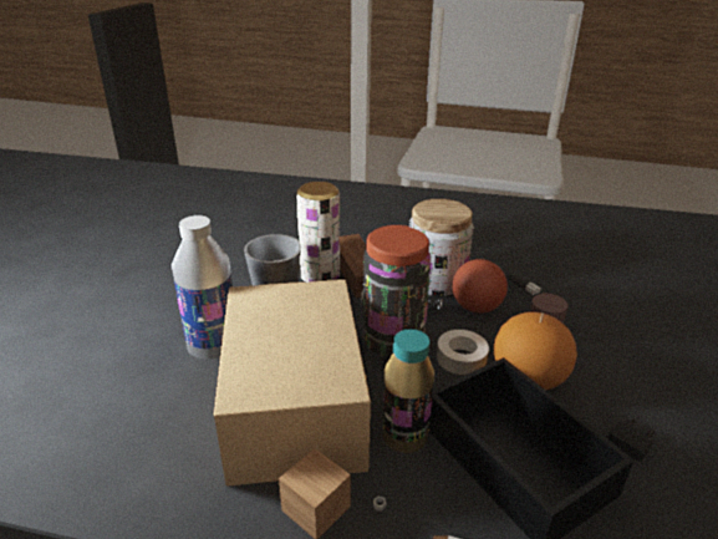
What's the distance from my viewpoint to the tray at pixel (530, 448)? Reply in plain English.
I'd estimate 53.0 centimetres.

Estimate depth: the spot at (361, 1). Reply in plain English.
Depth: 176.1 centimetres.

Judging from the image, how far is the ball at pixel (479, 285) from the tray at pixel (530, 448)? Reply in plain English.
~20.8 centimetres

Which is more close to camera, the box at pixel (290, 381) or the ball at pixel (479, 285)? Reply in plain English.
I'd say the box.

How far back from the lens is the spot at (714, 369)? Reply in plain English.
Approximately 63.1 centimetres.

Along the viewing direction, how far away is the spot at (135, 209)? Reply in plain English.
Around 96.3 centimetres.

What's the z-distance of the spot at (550, 452) from the camera? Reply in plain English.
Approximately 52.7 centimetres.

Would you say the spot at (276, 435) or the spot at (229, 294) is farther from the camera? Reply in plain English.
The spot at (229, 294) is more distant.

